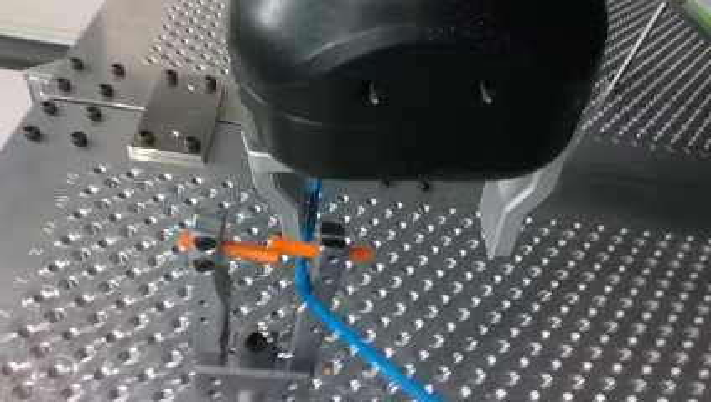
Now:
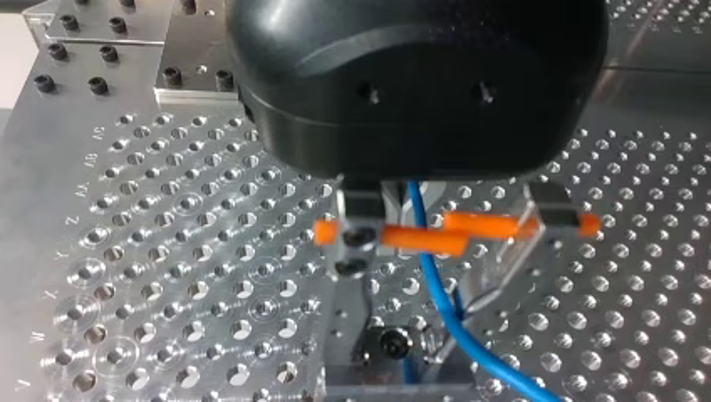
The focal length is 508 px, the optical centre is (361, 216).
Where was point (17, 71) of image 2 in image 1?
[10, 118]
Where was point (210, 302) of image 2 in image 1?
[148, 333]
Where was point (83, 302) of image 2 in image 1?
[32, 322]
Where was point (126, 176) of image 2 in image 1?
[91, 218]
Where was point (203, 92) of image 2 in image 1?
[172, 153]
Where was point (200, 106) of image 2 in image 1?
[167, 164]
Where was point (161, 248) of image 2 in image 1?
[112, 282]
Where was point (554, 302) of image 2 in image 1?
[454, 358]
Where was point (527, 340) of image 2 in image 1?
[426, 389]
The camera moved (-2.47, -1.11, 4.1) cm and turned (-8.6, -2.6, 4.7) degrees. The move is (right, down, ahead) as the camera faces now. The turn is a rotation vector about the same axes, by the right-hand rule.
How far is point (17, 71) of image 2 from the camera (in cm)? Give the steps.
Same point in image 1: (10, 118)
Lens distortion: small
With the camera's turn undone = (10, 118) rotated by (8.6, 2.6, -4.7) degrees = (21, 69)
Parallax in x = 21 − 17 = 4 px, too small to triangulate
Depth ≈ 34.7 cm
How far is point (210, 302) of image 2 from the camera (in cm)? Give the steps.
Same point in image 1: (148, 333)
Lens distortion: small
With the camera's turn undone = (148, 333) rotated by (8.6, 2.6, -4.7) degrees = (186, 269)
Parallax in y = 269 − 302 = -33 px
Pixels from centre = 269 − 216 = 53 px
Depth = (focal length × move down − pixels from centre × move ahead) / parallax = (508 × (-1.11) − 53 × 4.1) / (-33) = (-563.88 − 217.3) / (-33) = -781.18 / (-33) = 23.7 cm
